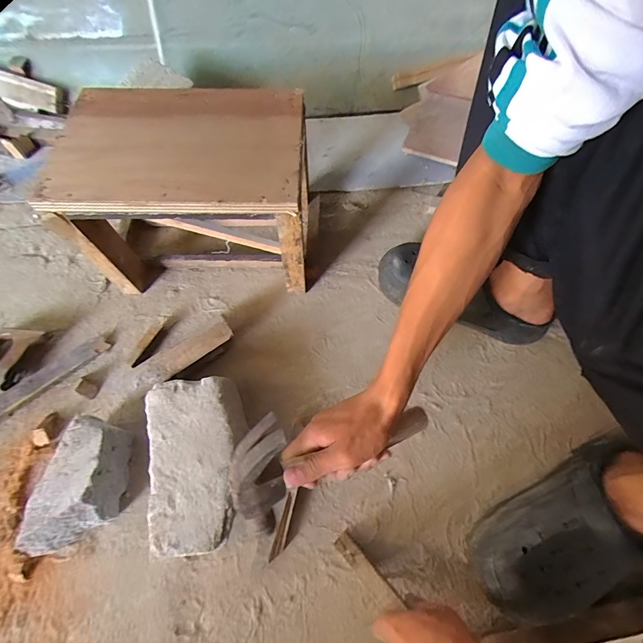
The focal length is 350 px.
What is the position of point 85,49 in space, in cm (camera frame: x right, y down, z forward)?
(-48.4, -55.7, 70.7)

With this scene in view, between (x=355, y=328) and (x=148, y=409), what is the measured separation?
323 millimetres

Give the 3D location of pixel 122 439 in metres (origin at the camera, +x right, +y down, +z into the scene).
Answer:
(-0.267, 0.158, 0.464)

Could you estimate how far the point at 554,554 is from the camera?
372 millimetres

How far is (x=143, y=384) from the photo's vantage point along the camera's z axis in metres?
0.483

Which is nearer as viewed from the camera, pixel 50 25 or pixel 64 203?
pixel 64 203

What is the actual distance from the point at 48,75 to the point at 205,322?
2.304 ft

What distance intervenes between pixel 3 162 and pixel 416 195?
0.847 meters

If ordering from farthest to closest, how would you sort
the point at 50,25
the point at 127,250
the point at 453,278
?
the point at 50,25 → the point at 127,250 → the point at 453,278

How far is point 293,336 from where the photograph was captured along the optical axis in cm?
56.6

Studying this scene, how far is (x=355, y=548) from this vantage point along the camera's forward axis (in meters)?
0.420

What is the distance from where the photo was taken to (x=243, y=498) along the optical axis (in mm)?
304

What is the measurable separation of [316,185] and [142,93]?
321 mm

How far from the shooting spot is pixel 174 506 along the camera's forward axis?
0.398m

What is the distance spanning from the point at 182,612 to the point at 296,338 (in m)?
0.375

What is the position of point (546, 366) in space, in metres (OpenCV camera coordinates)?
(0.353, 0.070, 0.543)

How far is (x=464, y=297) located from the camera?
0.339 m

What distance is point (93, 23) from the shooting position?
661mm

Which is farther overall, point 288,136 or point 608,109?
point 288,136

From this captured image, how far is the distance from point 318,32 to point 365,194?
0.381 meters

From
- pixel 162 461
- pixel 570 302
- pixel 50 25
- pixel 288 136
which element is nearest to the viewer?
pixel 570 302

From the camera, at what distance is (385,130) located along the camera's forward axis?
30.00 inches

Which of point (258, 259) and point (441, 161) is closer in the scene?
point (258, 259)
